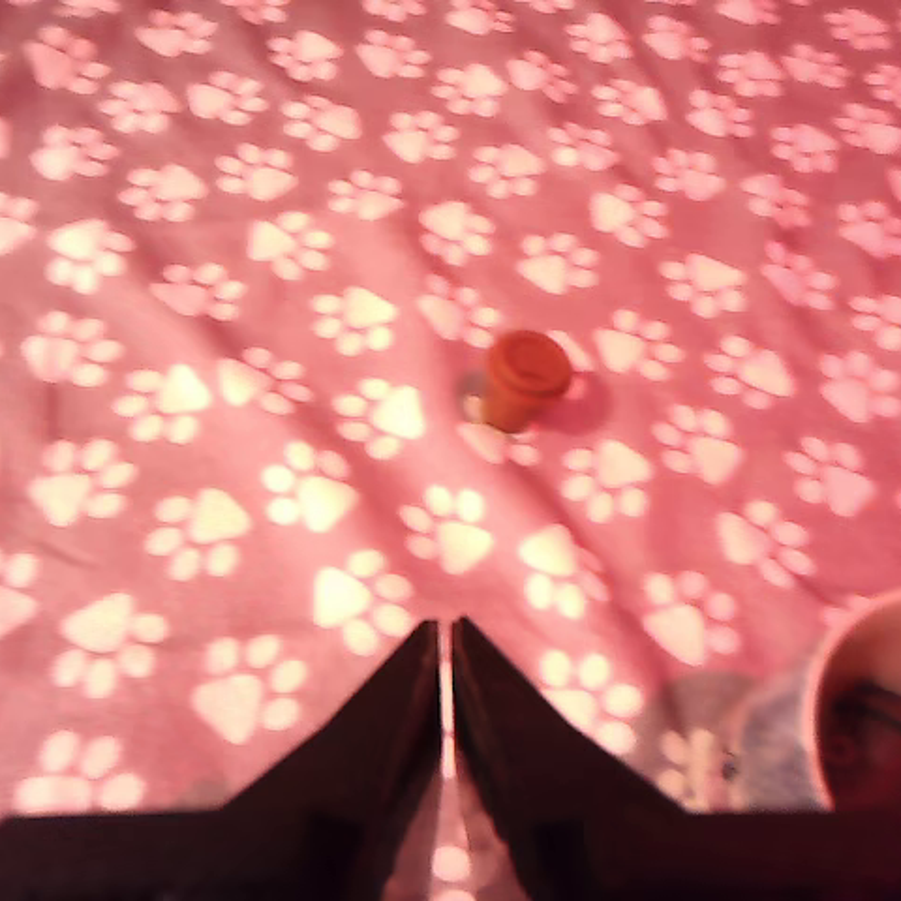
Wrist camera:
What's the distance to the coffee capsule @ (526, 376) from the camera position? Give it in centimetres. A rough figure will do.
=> 28
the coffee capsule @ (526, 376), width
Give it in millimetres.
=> 35
